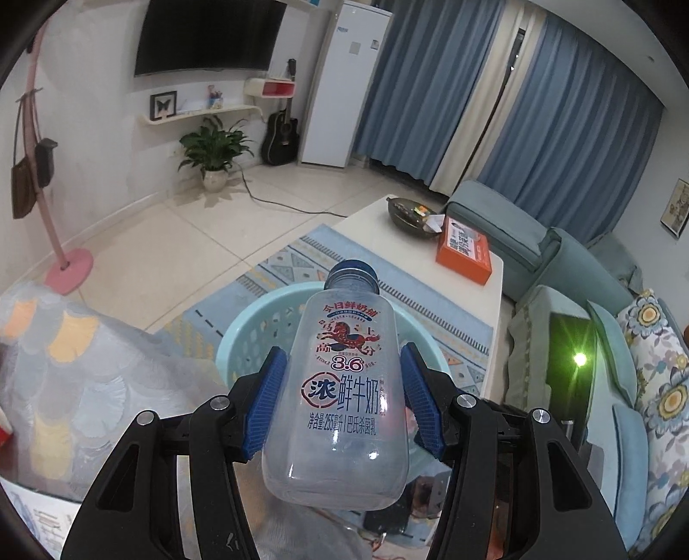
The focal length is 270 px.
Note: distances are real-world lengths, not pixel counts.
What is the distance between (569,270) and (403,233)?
3.326 feet

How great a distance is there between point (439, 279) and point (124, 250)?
154.6 centimetres

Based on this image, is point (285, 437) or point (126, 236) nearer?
point (285, 437)

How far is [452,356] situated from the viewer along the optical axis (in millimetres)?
649

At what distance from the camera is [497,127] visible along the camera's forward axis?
177.3cm

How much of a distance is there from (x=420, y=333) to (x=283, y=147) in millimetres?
2331

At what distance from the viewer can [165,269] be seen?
1067 millimetres

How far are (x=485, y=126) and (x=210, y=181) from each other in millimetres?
2311

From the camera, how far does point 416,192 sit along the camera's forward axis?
2528 mm

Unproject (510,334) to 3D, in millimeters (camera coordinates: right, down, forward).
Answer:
(963, 290, 1320)

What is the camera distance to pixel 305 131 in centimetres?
208.7

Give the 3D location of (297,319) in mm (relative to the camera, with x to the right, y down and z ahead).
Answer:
(-68, 48, 366)

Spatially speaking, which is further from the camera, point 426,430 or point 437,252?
point 437,252

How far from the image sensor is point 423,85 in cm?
185.7

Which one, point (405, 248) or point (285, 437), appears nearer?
point (285, 437)

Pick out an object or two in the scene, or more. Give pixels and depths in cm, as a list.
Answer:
- empty milk bottle (340, 388): 9.6 cm

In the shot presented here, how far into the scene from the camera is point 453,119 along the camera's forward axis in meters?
1.91

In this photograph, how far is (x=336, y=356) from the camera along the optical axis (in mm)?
109
